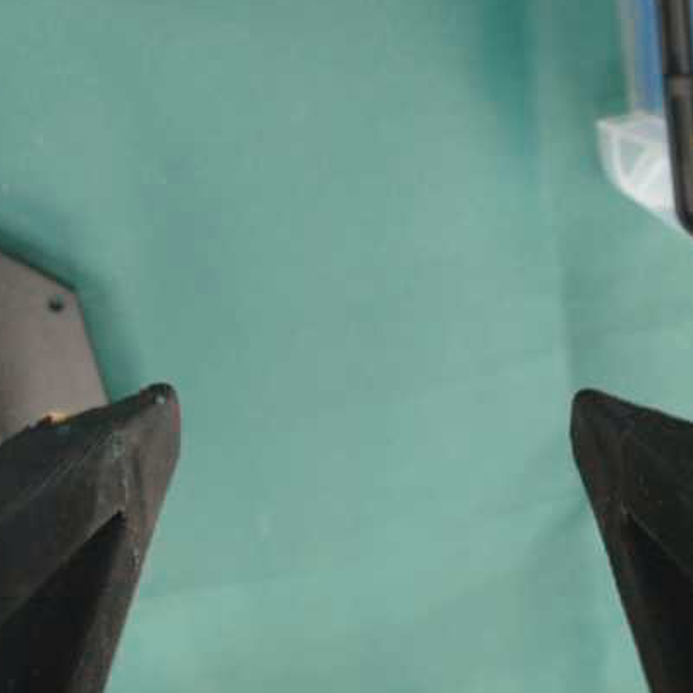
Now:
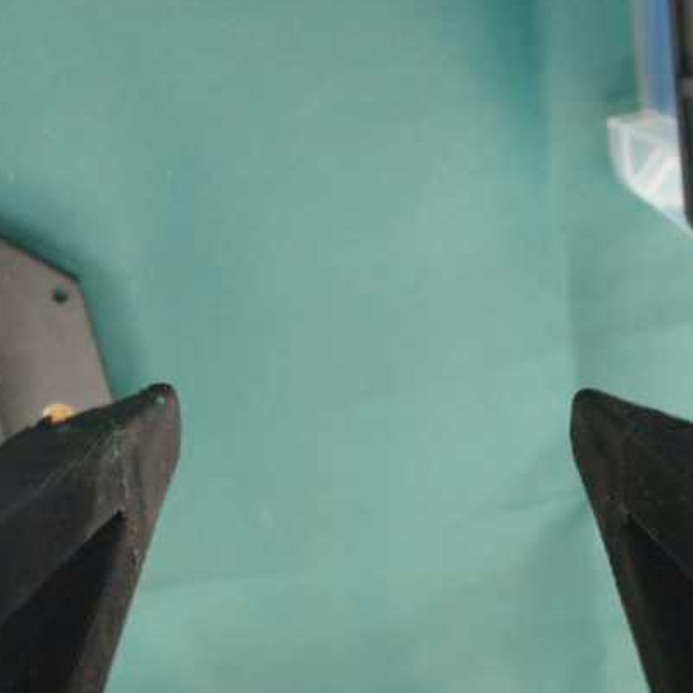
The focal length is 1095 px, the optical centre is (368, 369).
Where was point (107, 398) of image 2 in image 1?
[106, 402]
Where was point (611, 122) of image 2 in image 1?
[600, 125]
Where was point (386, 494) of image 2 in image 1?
[384, 497]
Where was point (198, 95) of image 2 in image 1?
[191, 103]
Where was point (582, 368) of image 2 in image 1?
[579, 368]
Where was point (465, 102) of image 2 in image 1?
[456, 106]
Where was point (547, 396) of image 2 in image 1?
[544, 397]
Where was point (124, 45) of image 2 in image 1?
[117, 55]
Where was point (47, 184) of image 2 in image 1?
[42, 194]
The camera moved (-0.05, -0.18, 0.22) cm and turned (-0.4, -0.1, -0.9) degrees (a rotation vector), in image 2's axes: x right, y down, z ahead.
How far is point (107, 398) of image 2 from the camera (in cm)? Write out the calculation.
In image 1: (106, 402)
Lens distortion: small
Without the rotation = (106, 402) rotated by (0.4, 0.1, 0.9) degrees = (108, 390)
Shift in y = 390 - 398 = -8 px, too small to triangulate
Depth by eye ≈ 41.4 cm
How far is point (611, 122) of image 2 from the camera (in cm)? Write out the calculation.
In image 1: (600, 125)
Lens distortion: small
Without the rotation = (600, 125) rotated by (0.4, 0.1, 0.9) degrees = (606, 121)
Shift in x = 606 - 611 = -5 px, too small to triangulate
Depth by eye ≈ 41.4 cm
